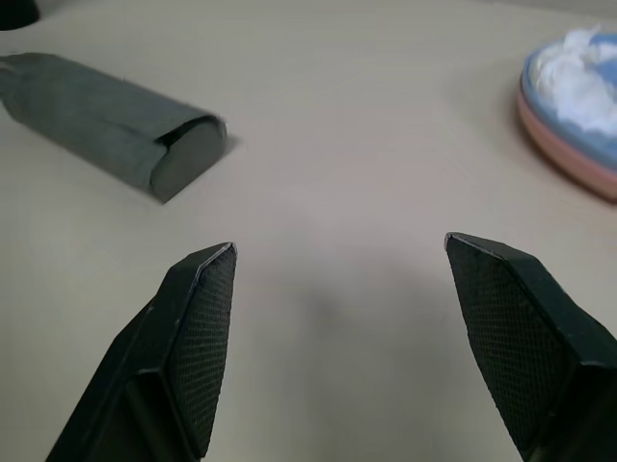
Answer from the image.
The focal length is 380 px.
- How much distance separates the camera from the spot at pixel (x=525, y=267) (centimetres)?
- Approximately 7.1 cm.
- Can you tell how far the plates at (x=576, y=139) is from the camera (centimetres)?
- About 20.9 cm.
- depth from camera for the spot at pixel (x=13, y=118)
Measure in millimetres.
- Close to 263 mm.
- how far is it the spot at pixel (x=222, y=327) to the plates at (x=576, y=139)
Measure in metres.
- Straight line: 0.223 m.
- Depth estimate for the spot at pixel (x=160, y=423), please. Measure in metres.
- Around 0.060 m.
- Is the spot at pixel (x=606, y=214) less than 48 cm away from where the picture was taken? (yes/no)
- yes
